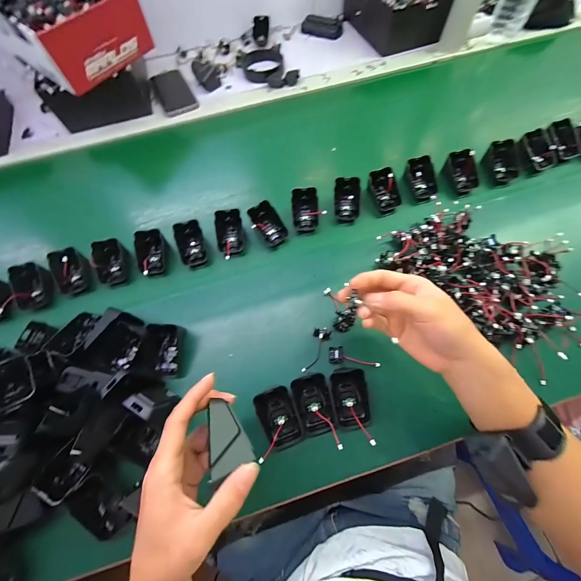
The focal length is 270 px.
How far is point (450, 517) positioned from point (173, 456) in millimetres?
437

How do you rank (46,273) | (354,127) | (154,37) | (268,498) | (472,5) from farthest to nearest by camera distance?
(354,127)
(154,37)
(472,5)
(46,273)
(268,498)

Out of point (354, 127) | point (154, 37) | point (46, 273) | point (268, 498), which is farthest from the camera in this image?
point (354, 127)

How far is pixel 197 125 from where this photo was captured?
29.45 inches

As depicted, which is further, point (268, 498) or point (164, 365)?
point (164, 365)

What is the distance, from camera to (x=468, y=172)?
45.7cm

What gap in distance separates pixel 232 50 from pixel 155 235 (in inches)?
22.40

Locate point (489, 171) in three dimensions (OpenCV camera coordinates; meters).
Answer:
(0.352, -0.212, 0.471)

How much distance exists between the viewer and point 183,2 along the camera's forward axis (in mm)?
667

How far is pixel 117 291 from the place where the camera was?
42.4cm

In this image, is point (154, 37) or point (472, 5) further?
point (154, 37)

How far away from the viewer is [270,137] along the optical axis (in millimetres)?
861

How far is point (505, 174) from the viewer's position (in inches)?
18.41

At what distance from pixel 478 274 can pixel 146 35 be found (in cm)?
71.6

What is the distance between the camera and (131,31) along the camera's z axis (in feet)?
1.56

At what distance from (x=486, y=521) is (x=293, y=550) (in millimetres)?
861

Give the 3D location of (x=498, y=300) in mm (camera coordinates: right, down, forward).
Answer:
(275, 13, 351)

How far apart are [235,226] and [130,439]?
1.054 ft

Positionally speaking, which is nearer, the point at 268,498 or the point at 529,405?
the point at 529,405

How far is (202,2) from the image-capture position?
68.2 centimetres

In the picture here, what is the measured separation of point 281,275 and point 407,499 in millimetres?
391

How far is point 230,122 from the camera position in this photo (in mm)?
791

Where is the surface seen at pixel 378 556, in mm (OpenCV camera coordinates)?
(113, 341, 343)
